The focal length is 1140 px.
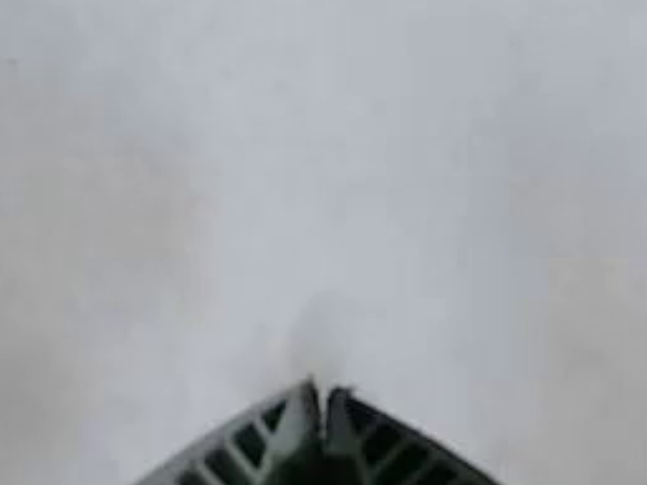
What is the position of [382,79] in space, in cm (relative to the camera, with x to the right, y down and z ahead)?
(0.9, -2.6, 17.8)

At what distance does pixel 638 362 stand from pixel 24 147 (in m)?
0.100

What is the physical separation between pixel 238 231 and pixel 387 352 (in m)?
0.029

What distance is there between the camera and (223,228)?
6.66 inches

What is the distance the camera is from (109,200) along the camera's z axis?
0.545 ft

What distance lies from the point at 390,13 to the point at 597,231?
4.8cm

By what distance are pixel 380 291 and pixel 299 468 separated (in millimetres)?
59

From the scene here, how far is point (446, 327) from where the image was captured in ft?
0.573

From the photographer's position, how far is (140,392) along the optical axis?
0.163m

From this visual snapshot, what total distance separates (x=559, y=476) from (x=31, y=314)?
0.083 meters

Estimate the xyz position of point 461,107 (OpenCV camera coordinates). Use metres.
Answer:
(0.022, -0.022, 0.181)

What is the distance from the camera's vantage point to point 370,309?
0.173 metres

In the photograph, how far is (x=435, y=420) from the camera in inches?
6.80

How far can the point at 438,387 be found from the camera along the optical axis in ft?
0.568

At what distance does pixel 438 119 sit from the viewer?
0.588ft

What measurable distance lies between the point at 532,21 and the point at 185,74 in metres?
0.058

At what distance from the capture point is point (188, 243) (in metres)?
0.168

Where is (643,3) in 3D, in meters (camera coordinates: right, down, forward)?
(0.054, -0.041, 0.191)
